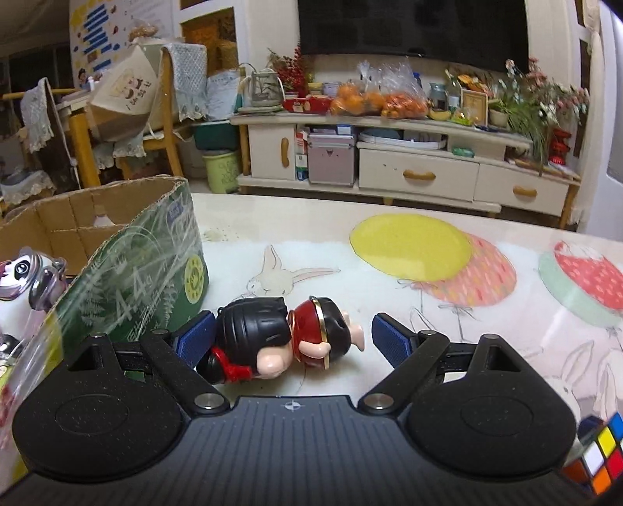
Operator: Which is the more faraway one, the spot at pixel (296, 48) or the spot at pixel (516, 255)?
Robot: the spot at pixel (296, 48)
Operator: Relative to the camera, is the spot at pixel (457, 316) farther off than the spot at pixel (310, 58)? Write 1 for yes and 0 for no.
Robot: 0
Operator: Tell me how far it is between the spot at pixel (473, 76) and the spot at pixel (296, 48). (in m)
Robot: 0.94 m
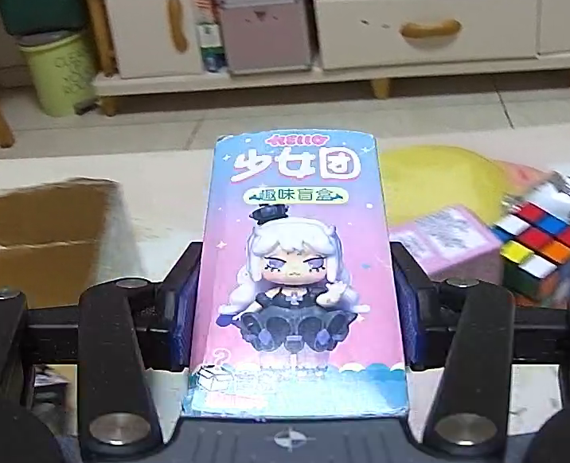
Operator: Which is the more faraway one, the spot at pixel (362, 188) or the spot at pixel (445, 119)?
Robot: the spot at pixel (445, 119)
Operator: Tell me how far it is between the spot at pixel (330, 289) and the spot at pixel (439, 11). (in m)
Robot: 1.27 m
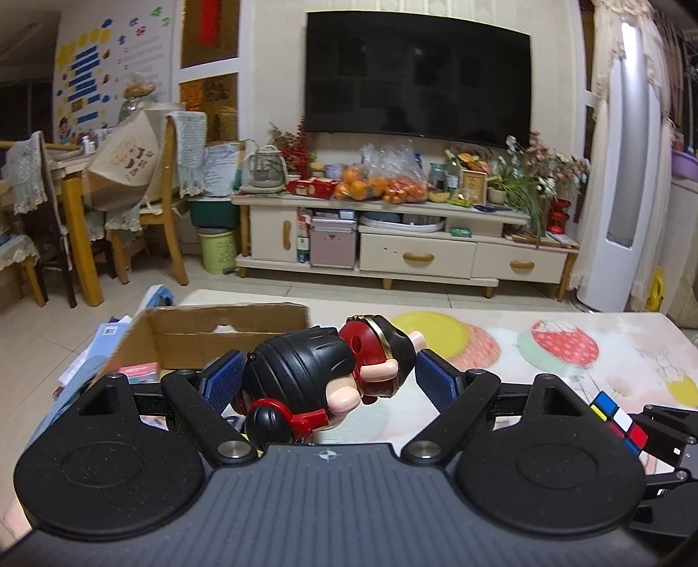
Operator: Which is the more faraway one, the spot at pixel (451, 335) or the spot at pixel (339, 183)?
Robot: the spot at pixel (339, 183)
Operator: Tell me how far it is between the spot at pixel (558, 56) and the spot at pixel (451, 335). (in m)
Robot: 1.86 m
